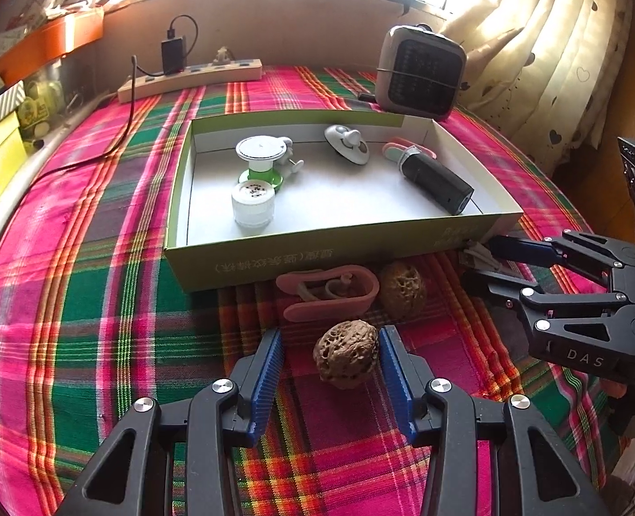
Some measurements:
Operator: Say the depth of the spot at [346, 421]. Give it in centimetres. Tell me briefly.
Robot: Close to 11cm.
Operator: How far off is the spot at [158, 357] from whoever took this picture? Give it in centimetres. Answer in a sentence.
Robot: The depth is 11cm.
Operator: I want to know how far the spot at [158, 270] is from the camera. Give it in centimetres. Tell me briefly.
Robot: Roughly 14cm.
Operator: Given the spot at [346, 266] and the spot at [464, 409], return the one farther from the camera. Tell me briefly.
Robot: the spot at [346, 266]
